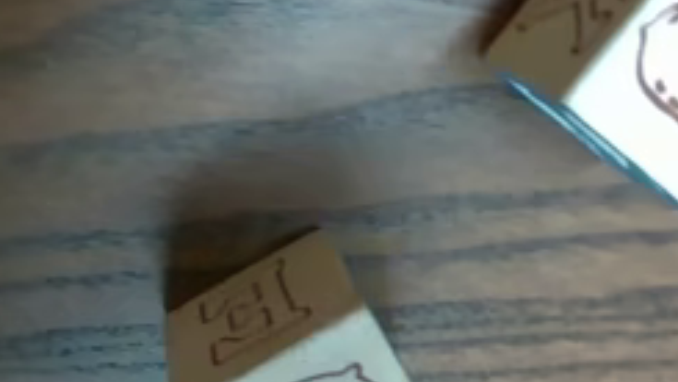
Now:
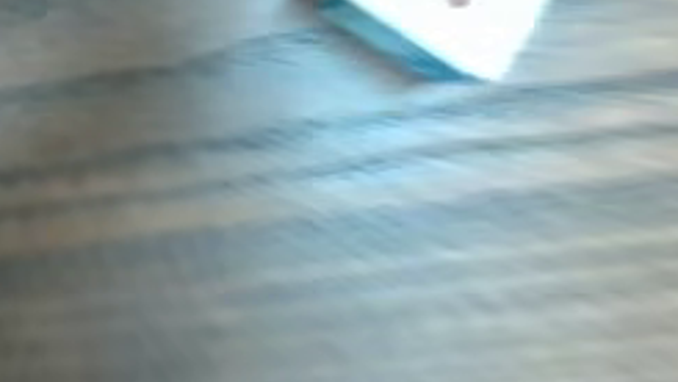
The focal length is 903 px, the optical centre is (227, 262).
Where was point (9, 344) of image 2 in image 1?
out of view
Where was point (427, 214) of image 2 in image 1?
[568, 305]
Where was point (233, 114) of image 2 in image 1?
[367, 184]
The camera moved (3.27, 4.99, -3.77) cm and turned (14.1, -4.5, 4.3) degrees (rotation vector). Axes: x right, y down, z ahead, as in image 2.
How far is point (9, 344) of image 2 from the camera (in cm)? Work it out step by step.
Match in image 1: out of view, so can't triangulate
Estimated depth ≈ 18.5 cm
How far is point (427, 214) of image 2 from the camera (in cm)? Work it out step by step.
Match in image 1: (568, 305)
Lens distortion: small
With the camera's turn undone = (568, 305) rotated by (-14.1, 4.5, -4.3) degrees = (679, 509)
Disparity in y = 509 - 214 = 295 px
Pixels from centre = 509 - 262 = 247 px
Depth = (focal length · move down - pixels from centre · move ahead) / disparity = (903 · 4.99 - 247 · (-3.77)) / 295 = (4505.97 - (-931.19)) / 295 = 5437.16 / 295 = 18.4 cm
